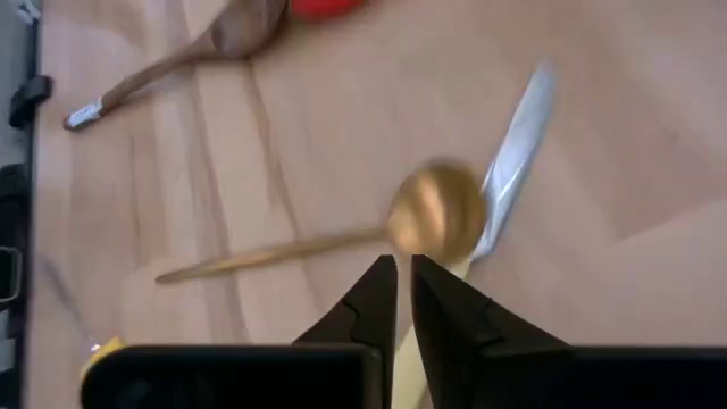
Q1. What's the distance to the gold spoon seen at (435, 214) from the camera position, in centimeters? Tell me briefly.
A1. Close to 16.6 cm.

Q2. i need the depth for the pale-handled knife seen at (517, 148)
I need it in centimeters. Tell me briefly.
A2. The camera is 18.3 cm from the pale-handled knife seen at (517, 148).

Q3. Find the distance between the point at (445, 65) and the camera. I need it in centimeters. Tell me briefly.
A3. I'd estimate 21.3 cm.

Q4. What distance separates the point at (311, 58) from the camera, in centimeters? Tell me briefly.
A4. Roughly 25.2 cm.

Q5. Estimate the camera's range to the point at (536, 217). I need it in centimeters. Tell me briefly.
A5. That's 17.1 cm.

